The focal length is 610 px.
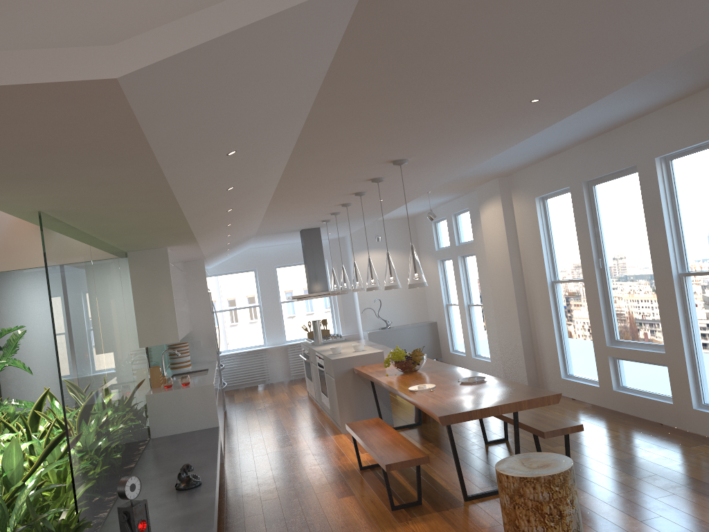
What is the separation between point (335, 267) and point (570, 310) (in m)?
5.60

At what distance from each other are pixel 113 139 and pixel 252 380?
9.59 m

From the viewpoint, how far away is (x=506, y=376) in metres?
8.31

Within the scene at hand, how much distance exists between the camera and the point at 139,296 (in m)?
6.22

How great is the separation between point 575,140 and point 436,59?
3.82 m

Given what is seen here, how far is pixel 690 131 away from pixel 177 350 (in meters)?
6.19

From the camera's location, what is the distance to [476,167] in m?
6.72

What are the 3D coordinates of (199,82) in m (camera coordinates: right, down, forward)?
(-0.50, -0.59, 1.96)

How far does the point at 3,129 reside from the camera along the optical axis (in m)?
1.92

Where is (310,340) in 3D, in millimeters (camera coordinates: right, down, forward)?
(-650, 1100, 9075)

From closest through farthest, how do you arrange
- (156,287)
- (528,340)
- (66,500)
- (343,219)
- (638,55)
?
(638,55) < (66,500) < (156,287) < (528,340) < (343,219)

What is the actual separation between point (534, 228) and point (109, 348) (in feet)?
16.1

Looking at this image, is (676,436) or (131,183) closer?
(131,183)

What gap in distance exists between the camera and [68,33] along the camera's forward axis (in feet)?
5.72

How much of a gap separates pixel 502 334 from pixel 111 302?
16.9 ft

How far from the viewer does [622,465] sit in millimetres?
4616

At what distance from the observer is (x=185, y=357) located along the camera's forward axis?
26.1 ft

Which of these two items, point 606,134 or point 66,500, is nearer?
point 66,500

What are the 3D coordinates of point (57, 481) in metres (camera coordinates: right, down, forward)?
(-1.92, 1.39, 3.97)

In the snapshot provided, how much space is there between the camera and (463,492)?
4338mm

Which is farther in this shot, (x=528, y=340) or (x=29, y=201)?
(x=528, y=340)

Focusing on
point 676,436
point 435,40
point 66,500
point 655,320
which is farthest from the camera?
point 655,320

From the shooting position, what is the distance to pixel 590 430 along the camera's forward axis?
563 centimetres
